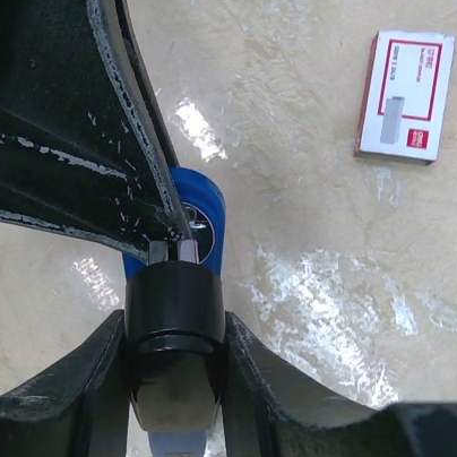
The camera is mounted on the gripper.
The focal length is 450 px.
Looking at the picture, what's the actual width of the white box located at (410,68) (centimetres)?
It's about 4.0 cm across.
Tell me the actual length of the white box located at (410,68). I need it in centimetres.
Roughly 6.9 cm at its longest.
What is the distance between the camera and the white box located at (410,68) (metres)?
Around 0.233 m.
